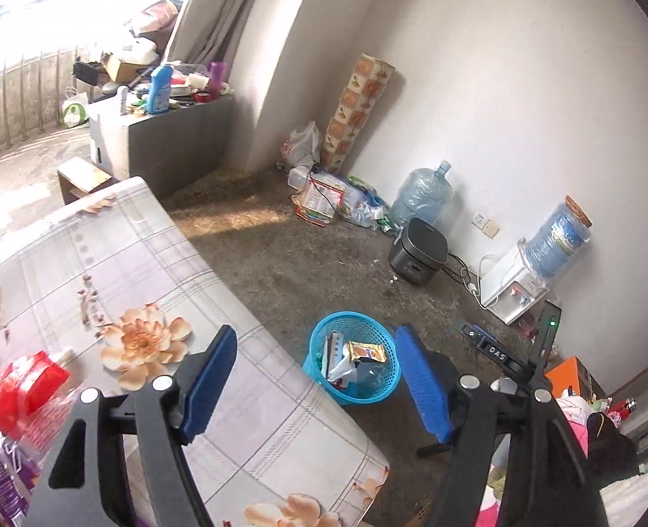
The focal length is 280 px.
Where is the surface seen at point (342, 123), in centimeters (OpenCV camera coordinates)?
(10.4, -78.1, 138.9)

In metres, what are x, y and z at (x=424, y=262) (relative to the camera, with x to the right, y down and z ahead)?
(0.446, -0.002, 1.166)

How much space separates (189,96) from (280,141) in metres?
0.63

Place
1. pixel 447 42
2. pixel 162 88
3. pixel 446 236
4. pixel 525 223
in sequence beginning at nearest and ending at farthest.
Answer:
pixel 162 88 < pixel 447 42 < pixel 525 223 < pixel 446 236

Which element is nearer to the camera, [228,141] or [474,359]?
[474,359]

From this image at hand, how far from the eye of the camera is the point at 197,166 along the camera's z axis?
45.16 inches

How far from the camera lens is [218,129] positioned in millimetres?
1109

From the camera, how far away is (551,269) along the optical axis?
1115mm

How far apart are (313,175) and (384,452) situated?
4.300 ft

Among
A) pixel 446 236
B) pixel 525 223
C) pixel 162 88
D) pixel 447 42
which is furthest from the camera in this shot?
pixel 446 236

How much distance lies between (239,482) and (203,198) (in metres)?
1.18

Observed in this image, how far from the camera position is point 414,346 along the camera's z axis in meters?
0.10

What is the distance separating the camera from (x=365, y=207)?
143.5cm

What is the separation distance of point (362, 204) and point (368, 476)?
134.2 centimetres

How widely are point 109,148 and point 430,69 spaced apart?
1605mm

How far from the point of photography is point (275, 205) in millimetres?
1301

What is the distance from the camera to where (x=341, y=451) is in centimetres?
25.1

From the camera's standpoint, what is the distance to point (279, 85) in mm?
1094

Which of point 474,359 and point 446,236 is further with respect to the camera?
point 446,236

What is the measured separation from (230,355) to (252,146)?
1375mm

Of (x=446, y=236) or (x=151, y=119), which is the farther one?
(x=446, y=236)

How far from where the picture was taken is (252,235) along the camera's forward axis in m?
1.11

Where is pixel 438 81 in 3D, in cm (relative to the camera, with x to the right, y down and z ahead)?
(64.1, -100.2, 117.5)
